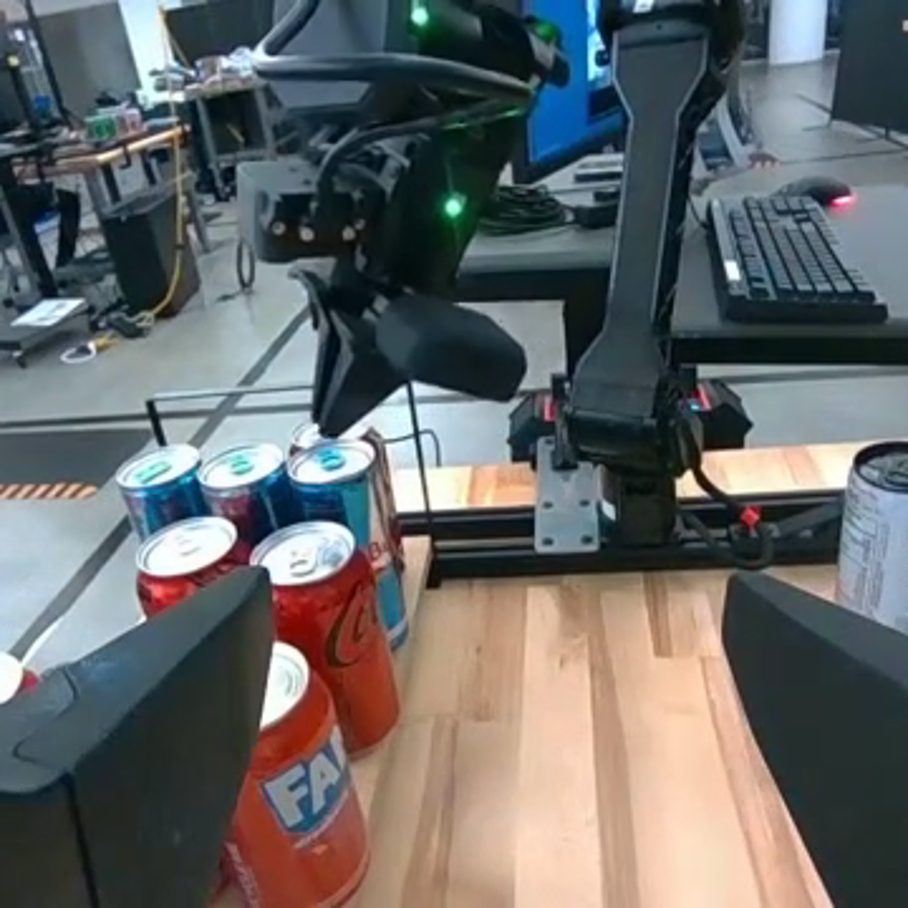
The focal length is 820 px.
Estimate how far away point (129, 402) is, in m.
3.407
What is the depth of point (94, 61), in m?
5.173
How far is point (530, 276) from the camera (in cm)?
93.5
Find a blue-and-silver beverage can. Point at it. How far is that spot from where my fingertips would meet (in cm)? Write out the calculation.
Where the fingertips would meet: at (501, 604), depth ≈ 11.0 cm
Blue-and-silver beverage can: at (157, 477), depth ≈ 49.3 cm
Forward = object depth - fingertip depth = 49.3 - 11.0 = 38.3 cm
Right of the fingertips ≈ -17.2 cm
Down from the fingertips ≈ -0.9 cm
Straight-line distance = √(forward² + right² + down²) = √(38.3² + (-17.2)² + (-0.9)²) = 42.0 cm
